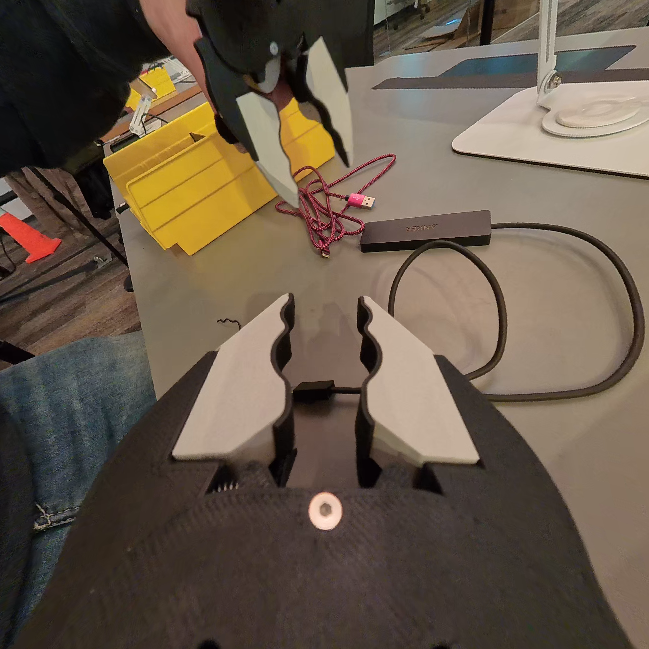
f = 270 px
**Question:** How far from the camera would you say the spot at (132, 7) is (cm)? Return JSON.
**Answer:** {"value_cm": 19}

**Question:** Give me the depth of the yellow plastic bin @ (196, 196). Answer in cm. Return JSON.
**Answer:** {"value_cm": 32}

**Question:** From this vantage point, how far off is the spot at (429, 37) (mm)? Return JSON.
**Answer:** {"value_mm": 3215}

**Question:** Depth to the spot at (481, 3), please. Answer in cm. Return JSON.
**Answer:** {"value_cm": 275}

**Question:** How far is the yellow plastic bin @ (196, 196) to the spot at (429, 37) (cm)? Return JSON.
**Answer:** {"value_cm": 456}

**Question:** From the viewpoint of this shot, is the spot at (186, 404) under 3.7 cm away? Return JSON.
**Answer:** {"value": false}

